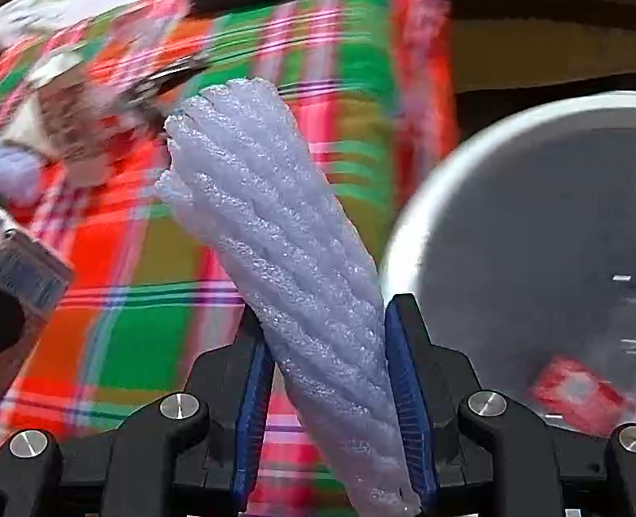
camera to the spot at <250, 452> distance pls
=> 3in
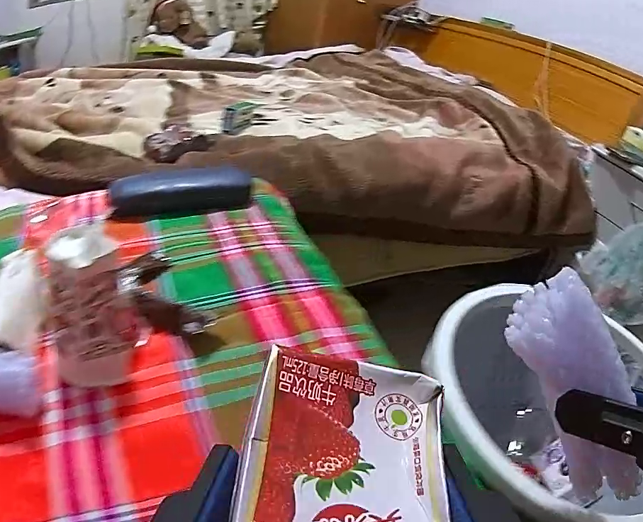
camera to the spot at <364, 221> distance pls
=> 30in
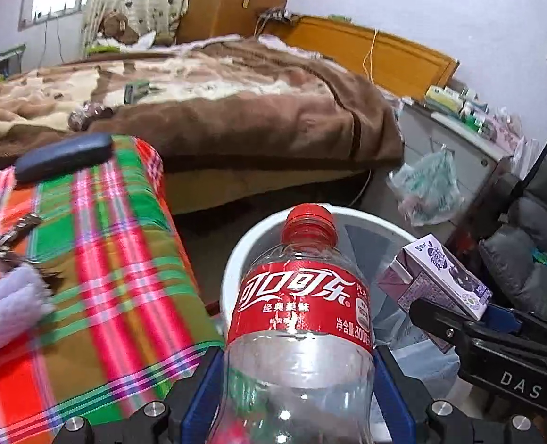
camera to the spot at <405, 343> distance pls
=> 12in
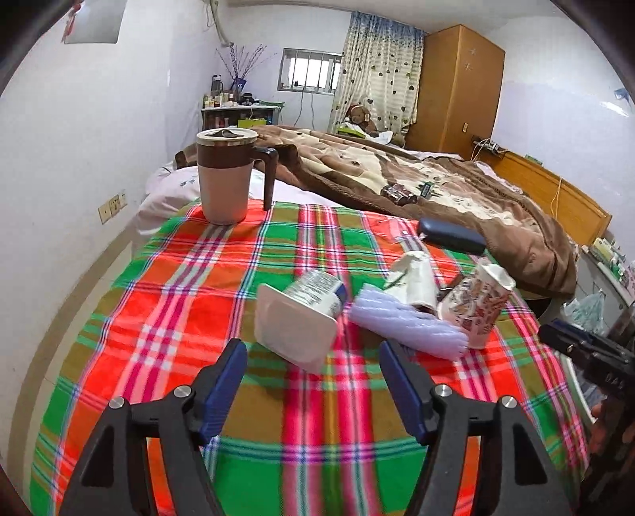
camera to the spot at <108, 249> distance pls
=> 36in
